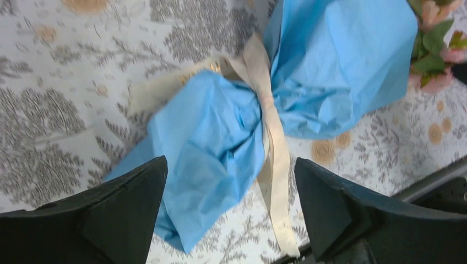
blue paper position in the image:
column 209, row 138
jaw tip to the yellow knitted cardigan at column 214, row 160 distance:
Not found.
